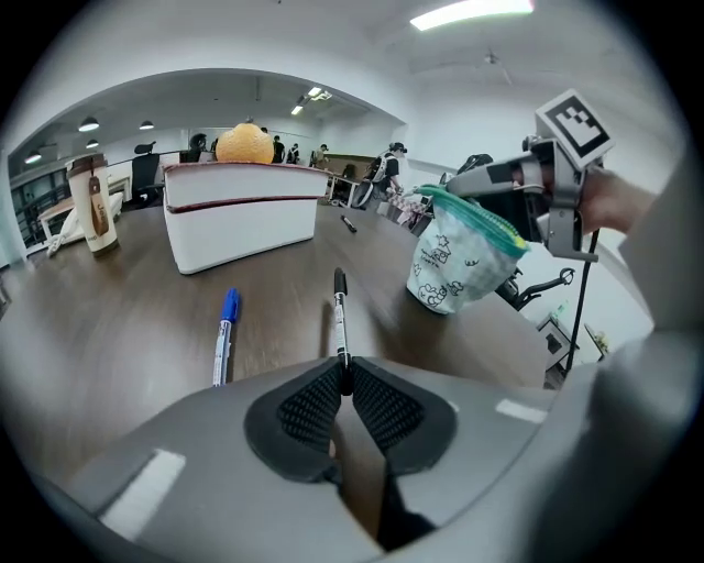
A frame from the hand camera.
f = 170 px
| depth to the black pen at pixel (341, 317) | 14 centimeters |
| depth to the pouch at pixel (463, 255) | 16 centimeters |
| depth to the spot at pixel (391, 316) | 21 centimeters |
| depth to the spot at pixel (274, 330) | 16 centimeters |
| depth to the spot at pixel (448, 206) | 16 centimeters |
